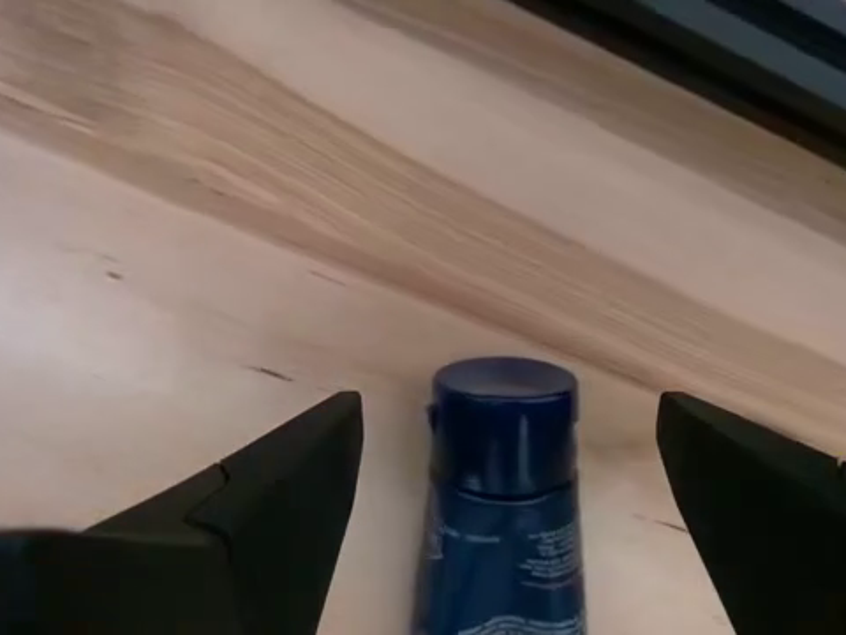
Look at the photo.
Which way is the dark blue flat tube at (503, 514) from the fingertips, left or right, and how far? [centimeters]
Answer: 0.3 centimeters left
Looking at this wrist-camera photo, should the end effector go up or down to be pointed right at the dark blue flat tube at (503, 514)?
[A] down [B] up
Answer: [A] down
